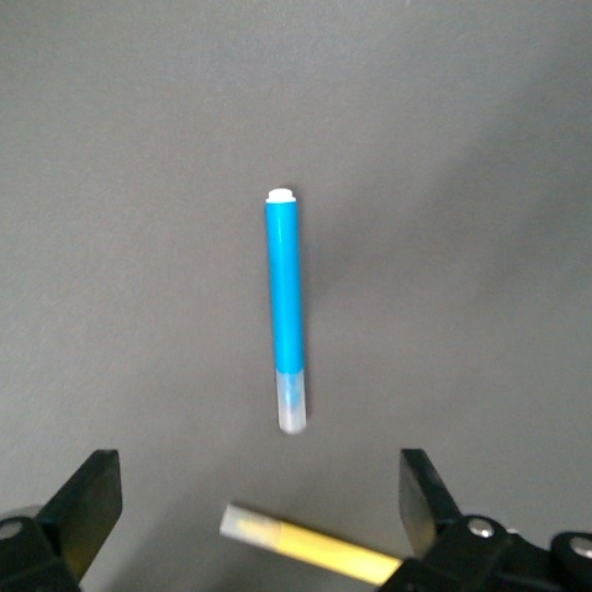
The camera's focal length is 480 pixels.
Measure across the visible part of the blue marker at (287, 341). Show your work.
True span ≈ 13.6 cm
Opposite edges: (280, 189), (292, 433)
Apparent span = √((292 - 280)² + (433 - 189)²) = 244 px
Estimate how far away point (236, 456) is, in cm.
28.0
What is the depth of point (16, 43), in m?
0.229
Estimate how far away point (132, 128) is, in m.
0.239
